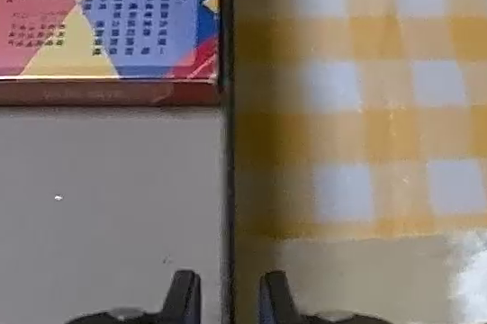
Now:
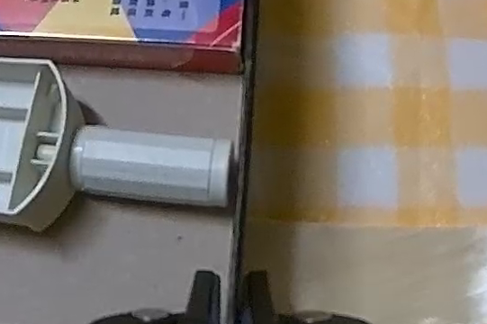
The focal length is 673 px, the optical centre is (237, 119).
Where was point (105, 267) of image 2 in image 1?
[100, 294]
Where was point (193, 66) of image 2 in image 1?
[173, 100]
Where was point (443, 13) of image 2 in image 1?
[404, 37]
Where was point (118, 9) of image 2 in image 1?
[100, 49]
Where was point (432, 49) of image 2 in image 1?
[396, 72]
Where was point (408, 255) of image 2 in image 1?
[388, 263]
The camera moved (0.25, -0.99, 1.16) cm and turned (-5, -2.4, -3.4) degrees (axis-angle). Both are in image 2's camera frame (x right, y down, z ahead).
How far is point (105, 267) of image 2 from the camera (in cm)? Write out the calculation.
Same point in image 1: (100, 294)
Lens distortion: too large to triangulate
Estimated depth: about 19.3 cm
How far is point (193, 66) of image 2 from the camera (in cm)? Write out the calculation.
Same point in image 1: (173, 100)
Lens distortion: small
Without the rotation = (173, 100) rotated by (5, 2.4, 3.4) degrees = (204, 38)
Disparity in y = 38 - 66 = -28 px
Pixels from centre = 38 - 119 = -81 px
Depth = (focal length * move down - pixels from centre * move ahead) / disparity = (673 * (-0.99) - (-81) * 1.16) / (-28) = (-666.27 - (-93.96)) / (-28) = -572.31 / (-28) = 20.4 cm
